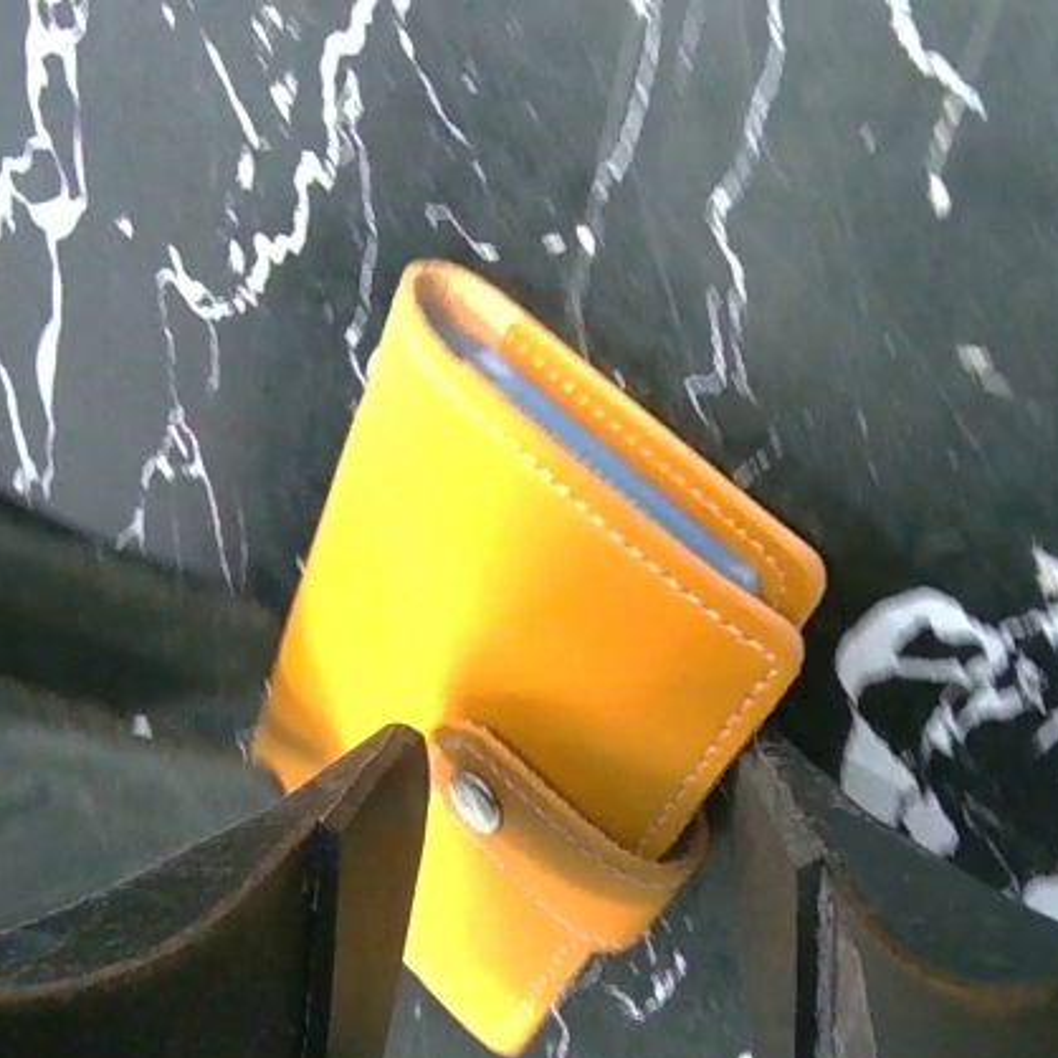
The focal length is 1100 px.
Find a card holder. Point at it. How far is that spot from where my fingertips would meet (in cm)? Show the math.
Where the fingertips would meet: at (569, 749), depth ≈ 14.9 cm
Card holder: at (555, 606), depth ≈ 14.1 cm
Ahead = object depth - fingertip depth = 14.1 - 14.9 = -0.8 cm
Right of the fingertips ≈ -0.1 cm
Down from the fingertips ≈ -1.9 cm
Total distance = √(ahead² + right² + down²) = √((-0.8)² + (-0.1)² + (-1.9)²) = 2.1 cm
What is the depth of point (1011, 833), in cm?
13.6
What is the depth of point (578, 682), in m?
0.143
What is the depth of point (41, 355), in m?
0.233
